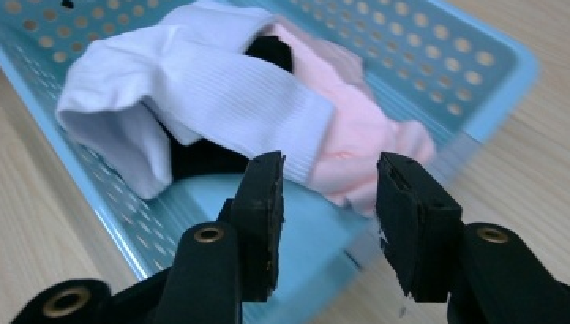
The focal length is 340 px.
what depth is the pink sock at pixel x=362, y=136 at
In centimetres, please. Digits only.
23.7
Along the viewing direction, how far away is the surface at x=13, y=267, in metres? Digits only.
0.233
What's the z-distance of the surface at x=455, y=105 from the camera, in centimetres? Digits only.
22.4
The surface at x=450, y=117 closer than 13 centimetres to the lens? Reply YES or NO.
NO.
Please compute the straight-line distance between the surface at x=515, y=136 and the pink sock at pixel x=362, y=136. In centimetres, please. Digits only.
11.3
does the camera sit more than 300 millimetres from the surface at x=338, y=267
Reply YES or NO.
NO.
